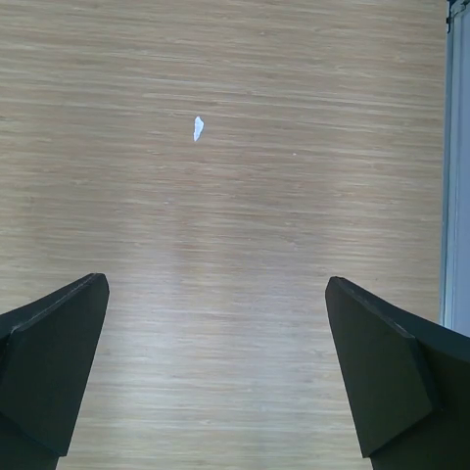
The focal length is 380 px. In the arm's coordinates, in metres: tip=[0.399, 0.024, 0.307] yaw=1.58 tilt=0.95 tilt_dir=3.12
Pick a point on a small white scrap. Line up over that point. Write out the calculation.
Small white scrap: pixel (198, 126)
Where the gripper would land: (205, 269)
Gap right in the image ~ -0.009 m
Gap up in the image ~ 0.167 m
Image right, in the arm's axes = (cos(yaw), sin(yaw)) = (cos(1.58), sin(1.58)) = (-0.009, 1.000)
Image up, in the arm's axes = (-sin(yaw), cos(yaw)) = (-1.000, -0.009)
Move = gap right * image right + gap up * image up = -0.009 * (-0.009, 1.000) + 0.167 * (-1.000, -0.009) = (-0.167, -0.011) m
Goal = tip + move = (0.399, 0.024) + (-0.167, -0.011) = (0.232, 0.013) m
Distance to move = sqrt((-0.167)**2 + (-0.011)**2) = 0.167 m
Lined up already (within 0.02 m)? 0.167 >= 0.02, so no
